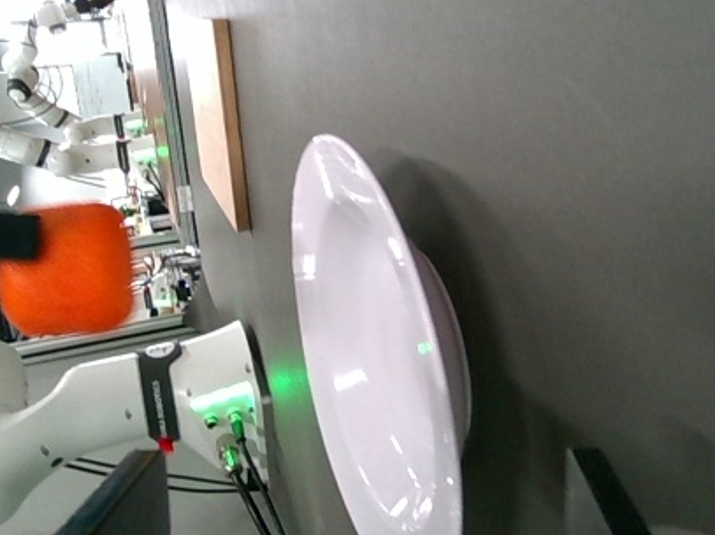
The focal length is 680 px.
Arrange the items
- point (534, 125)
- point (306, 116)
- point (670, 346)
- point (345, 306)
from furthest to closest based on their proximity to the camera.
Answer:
point (306, 116), point (345, 306), point (534, 125), point (670, 346)

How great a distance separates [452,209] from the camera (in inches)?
10.89

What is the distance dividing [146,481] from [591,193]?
0.445 ft

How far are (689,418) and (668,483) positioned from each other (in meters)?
0.02

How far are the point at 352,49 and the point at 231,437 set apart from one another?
25.21 inches

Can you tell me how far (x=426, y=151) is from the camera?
0.956 feet

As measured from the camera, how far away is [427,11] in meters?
0.27

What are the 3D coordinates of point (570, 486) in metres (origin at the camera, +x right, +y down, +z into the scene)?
(0.045, 0.047, 0.144)

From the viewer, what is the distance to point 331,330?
401 mm

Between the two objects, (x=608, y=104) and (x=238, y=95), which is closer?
(x=608, y=104)

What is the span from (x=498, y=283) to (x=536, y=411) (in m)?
0.05

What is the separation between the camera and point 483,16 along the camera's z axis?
0.23 m

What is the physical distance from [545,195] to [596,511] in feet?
0.37

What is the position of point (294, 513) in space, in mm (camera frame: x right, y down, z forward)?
(-73, 287, 814)

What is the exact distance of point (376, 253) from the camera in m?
0.34

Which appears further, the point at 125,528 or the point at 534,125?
the point at 534,125

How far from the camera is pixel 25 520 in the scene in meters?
0.92

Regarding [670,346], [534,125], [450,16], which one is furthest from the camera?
[450,16]

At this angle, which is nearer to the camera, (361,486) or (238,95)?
(361,486)

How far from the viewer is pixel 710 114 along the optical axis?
14.5 cm

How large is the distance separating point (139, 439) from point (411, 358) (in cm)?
74.0

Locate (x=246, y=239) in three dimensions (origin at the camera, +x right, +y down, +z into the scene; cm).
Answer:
(-13.1, -3.4, 82.1)

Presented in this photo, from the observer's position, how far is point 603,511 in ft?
0.40
